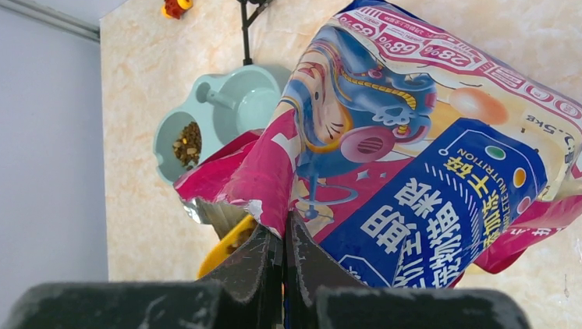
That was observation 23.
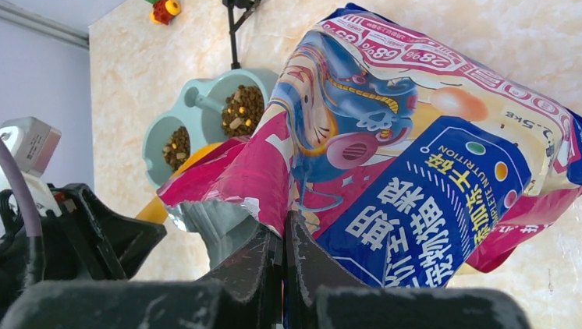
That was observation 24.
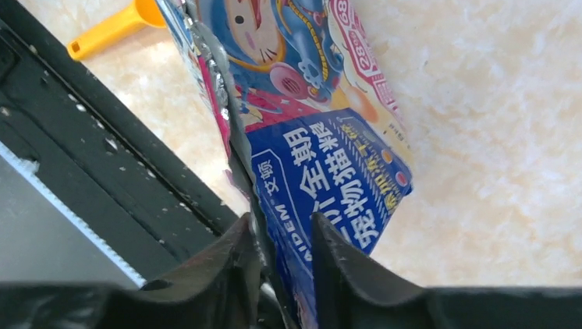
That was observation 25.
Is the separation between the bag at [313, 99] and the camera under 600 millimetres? Yes
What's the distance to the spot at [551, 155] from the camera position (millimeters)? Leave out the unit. 412
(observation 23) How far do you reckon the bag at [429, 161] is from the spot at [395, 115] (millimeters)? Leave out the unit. 36
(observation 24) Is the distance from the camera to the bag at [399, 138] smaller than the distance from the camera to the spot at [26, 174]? Yes
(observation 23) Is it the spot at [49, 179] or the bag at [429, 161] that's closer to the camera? bag at [429, 161]
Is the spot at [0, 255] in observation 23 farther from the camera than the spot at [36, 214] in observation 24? Yes
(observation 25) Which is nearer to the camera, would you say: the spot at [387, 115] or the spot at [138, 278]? spot at [387, 115]
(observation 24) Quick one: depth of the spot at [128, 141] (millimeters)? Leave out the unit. 717
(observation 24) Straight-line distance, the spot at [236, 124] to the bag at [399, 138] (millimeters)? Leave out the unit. 346
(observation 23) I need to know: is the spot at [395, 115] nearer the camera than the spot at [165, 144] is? Yes
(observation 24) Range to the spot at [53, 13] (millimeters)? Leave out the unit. 773
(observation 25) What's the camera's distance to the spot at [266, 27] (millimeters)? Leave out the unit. 223
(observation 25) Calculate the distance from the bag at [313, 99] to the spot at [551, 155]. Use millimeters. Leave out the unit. 360
